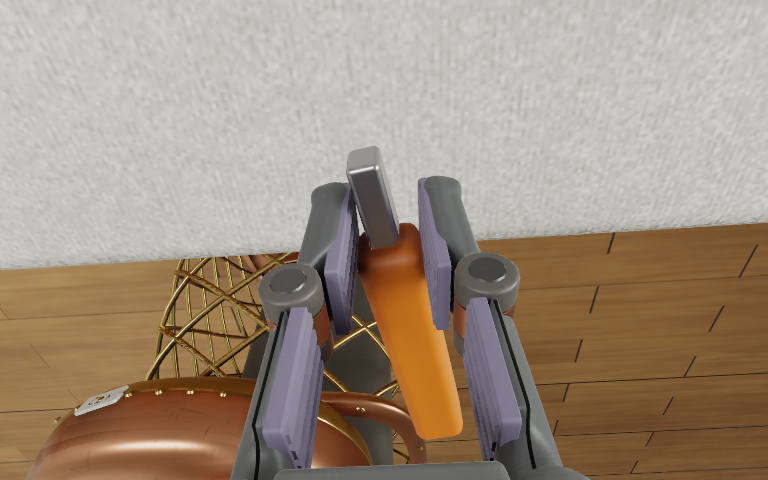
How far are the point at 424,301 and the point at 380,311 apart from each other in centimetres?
1.5

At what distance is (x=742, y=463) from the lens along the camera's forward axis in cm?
211.9

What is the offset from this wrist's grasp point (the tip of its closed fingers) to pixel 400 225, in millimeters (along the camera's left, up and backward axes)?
(-4, 4, -10)

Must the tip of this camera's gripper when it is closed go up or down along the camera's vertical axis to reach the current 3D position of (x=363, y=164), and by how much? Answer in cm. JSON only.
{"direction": "up", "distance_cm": 2.0}

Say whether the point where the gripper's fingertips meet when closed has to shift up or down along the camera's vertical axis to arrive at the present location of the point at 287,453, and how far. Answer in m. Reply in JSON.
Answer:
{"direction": "down", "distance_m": 0.039}

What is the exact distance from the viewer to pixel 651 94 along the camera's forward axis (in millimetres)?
256

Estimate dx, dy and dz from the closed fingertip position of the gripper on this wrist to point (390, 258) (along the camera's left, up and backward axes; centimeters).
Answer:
(-0.1, -0.7, 0.1)

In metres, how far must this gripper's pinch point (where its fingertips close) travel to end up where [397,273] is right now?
0.012

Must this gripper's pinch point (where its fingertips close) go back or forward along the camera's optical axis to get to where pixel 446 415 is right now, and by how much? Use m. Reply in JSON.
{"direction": "forward", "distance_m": 0.049}

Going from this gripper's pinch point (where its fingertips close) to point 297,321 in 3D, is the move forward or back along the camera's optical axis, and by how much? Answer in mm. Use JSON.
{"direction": "back", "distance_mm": 42}

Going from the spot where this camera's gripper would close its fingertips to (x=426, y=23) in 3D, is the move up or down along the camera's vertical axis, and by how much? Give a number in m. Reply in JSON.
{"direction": "up", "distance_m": 0.114}

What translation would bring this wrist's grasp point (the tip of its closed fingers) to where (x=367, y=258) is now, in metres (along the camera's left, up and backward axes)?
(0.007, -0.007, -0.001)

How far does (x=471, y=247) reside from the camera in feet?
0.364

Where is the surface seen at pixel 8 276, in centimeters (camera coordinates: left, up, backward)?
(116.5, -11.3, -135.6)

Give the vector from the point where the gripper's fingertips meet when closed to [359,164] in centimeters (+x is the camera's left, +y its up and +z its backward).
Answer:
(0.8, 2.0, 1.5)

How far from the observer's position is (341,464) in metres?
0.423

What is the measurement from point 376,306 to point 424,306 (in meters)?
0.016

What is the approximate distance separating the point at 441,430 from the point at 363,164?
130mm

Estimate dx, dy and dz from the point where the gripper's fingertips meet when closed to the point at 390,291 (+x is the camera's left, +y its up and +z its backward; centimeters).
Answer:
(-0.1, -1.8, -0.5)

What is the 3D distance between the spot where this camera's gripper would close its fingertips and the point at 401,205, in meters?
0.166
